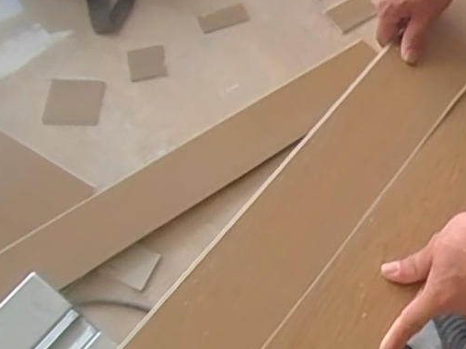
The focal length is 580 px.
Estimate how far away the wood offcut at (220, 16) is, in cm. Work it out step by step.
Edge pixels: (199, 25), (246, 10)
True size ≈ 9.6 cm
Size in pixels = √((246 - 199)² + (25 - 10)²) = 49 px
Distance from the camera = focal length · true size / size in pixels = 580 · 9.6 / 49 = 113.6 cm
